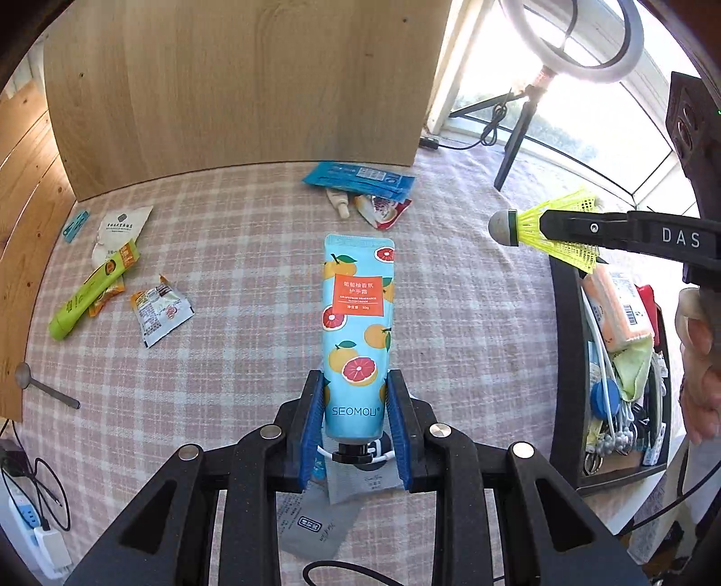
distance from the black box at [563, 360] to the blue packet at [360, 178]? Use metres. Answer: 0.336
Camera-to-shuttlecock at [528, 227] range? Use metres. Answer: 0.161
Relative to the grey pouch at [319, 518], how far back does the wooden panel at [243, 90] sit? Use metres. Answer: 0.065
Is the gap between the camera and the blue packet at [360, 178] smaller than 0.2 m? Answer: nope
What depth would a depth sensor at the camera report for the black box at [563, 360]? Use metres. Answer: 0.255
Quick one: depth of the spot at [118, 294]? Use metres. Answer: 0.232
